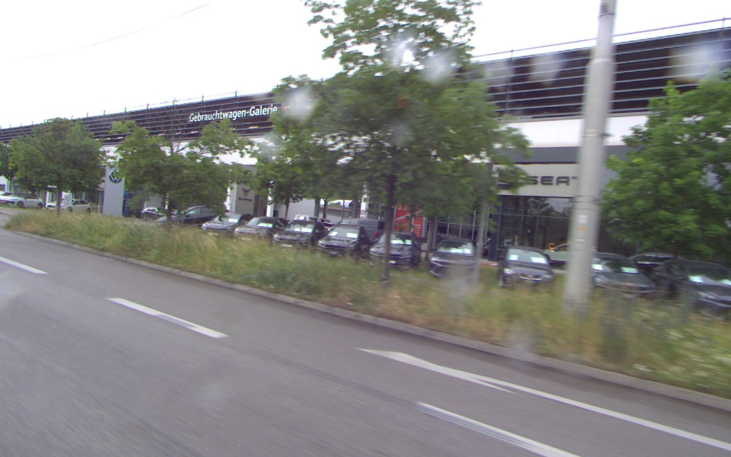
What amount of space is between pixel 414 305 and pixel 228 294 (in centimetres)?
434

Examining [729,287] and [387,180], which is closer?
[387,180]

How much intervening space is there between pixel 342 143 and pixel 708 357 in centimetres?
771

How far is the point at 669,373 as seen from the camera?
5845 millimetres

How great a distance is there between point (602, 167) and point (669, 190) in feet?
24.7

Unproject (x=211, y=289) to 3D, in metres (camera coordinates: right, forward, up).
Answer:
(-3.74, 10.39, -1.43)

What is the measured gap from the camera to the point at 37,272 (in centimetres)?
950

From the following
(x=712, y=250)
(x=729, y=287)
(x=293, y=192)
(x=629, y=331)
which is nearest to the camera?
(x=629, y=331)

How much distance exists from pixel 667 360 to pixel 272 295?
307 inches

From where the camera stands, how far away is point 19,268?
31.9 feet

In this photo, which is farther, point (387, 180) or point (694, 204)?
point (694, 204)

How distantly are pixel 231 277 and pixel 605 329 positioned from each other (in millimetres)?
8878

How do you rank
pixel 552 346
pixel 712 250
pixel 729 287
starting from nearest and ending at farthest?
pixel 552 346
pixel 729 287
pixel 712 250

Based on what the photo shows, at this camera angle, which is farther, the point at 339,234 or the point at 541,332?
the point at 339,234

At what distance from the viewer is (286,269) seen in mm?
11014

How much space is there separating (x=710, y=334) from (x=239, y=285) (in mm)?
9718

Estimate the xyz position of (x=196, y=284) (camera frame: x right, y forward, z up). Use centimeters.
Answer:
(-428, 1089, -137)

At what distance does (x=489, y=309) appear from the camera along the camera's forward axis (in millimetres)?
7768

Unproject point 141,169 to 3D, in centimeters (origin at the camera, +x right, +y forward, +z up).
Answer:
(-795, 1549, 200)

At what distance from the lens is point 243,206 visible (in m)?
29.8

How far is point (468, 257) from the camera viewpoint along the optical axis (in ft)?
50.5

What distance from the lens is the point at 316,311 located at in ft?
29.7

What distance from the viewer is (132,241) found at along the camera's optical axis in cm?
1537
